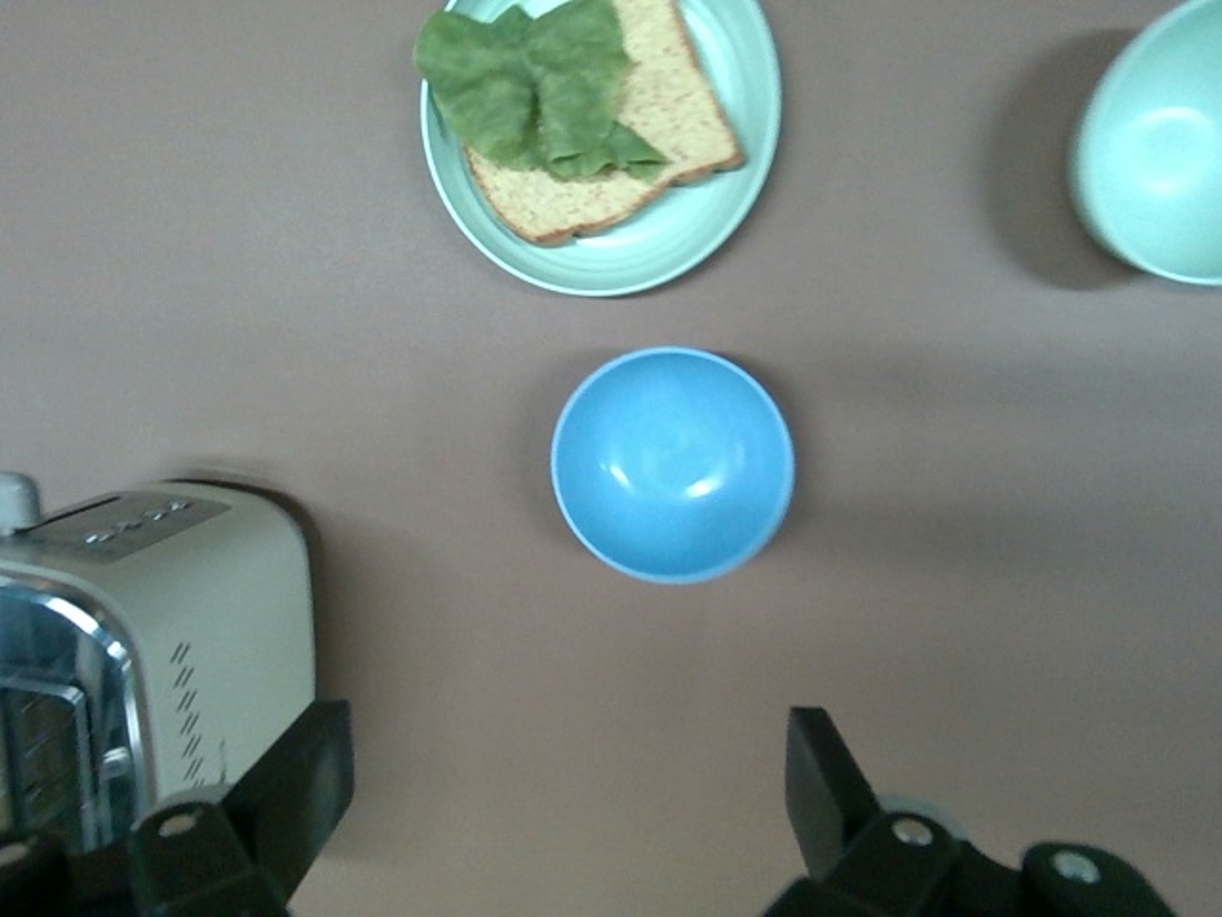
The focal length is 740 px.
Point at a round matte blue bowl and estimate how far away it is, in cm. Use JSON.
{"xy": [673, 465], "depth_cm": 45.8}
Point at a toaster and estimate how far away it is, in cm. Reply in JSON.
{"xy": [132, 652], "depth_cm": 34.0}
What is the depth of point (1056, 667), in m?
0.468
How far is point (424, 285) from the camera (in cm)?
46.3
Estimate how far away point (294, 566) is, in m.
0.477
